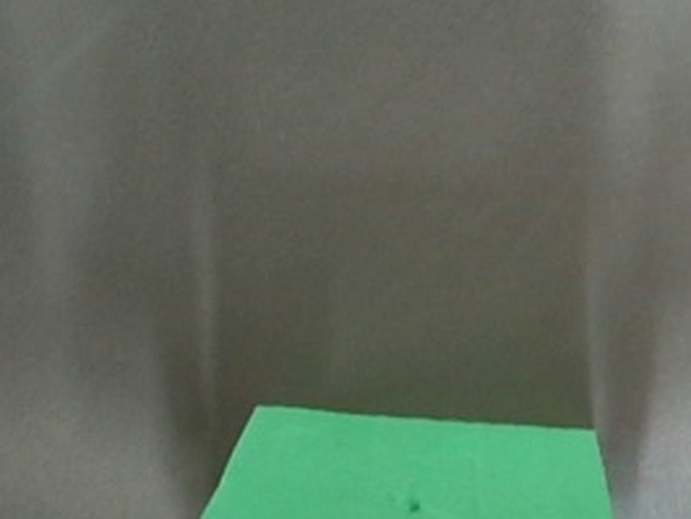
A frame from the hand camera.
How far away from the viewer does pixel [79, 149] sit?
The z-distance from the camera to pixel [79, 149] is 17.2cm.
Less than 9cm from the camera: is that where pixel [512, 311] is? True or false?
false
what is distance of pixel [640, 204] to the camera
Seen from the camera, pixel [640, 204] lies at a depth of 16.2cm.
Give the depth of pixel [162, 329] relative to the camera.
The distance from the camera to pixel [162, 329] comes out to 17.8cm.
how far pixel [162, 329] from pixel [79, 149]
Between pixel [162, 329] and pixel [79, 149], the distance is 3.3cm.
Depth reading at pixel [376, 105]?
From the lens, pixel [376, 105] is about 16.4cm away.
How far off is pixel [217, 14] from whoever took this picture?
Pixel [217, 14] lies at roughly 16.3cm from the camera.
